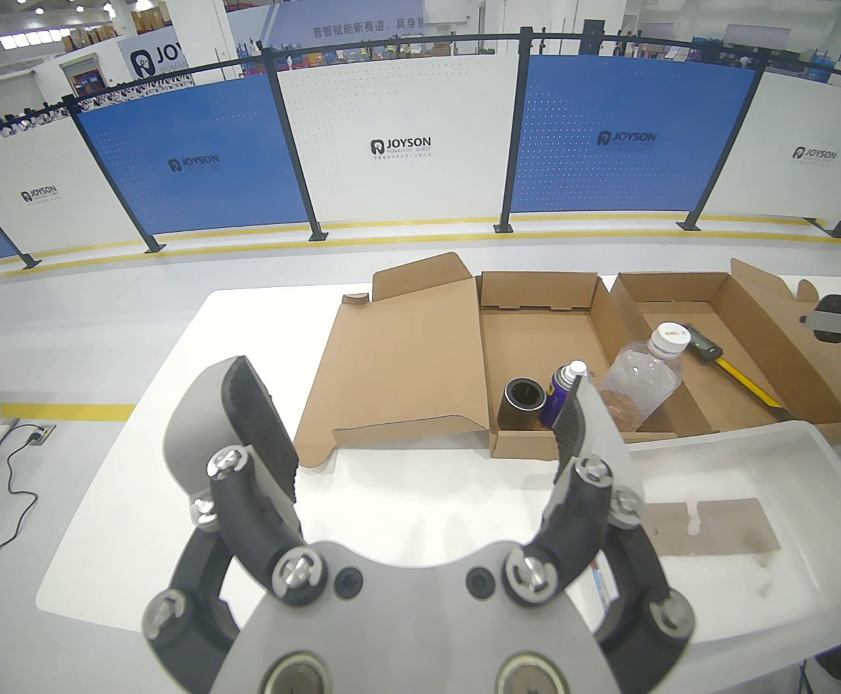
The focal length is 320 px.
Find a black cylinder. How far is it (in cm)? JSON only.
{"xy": [523, 396], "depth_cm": 40.6}
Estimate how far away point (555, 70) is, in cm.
174.4
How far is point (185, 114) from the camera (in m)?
1.933
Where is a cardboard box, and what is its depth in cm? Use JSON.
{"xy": [749, 311], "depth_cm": 49.4}
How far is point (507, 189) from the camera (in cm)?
226.5
